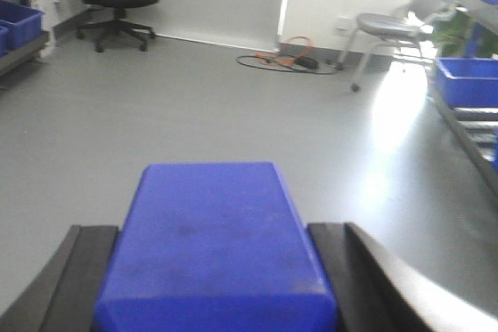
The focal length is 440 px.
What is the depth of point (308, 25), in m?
3.405
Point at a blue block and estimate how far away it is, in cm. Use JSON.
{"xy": [216, 278], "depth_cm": 8.2}
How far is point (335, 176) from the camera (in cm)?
199.0
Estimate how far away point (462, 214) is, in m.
1.802
